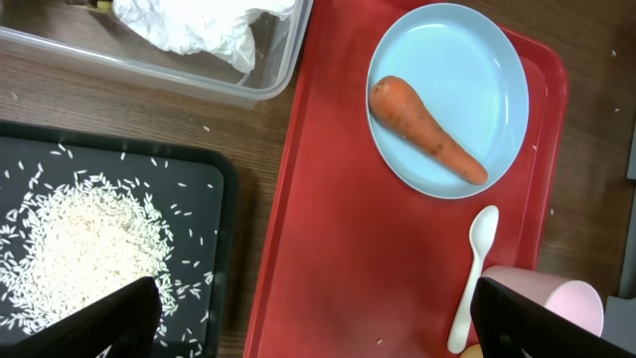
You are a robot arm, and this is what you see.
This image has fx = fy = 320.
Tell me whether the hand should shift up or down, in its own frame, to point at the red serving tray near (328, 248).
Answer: down
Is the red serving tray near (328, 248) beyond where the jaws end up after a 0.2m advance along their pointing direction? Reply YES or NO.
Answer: NO
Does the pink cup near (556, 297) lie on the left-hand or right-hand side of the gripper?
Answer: right
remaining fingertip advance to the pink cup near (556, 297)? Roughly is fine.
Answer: 0.13m
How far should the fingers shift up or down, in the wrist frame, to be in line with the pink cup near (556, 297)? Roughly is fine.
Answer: down by 0.13m
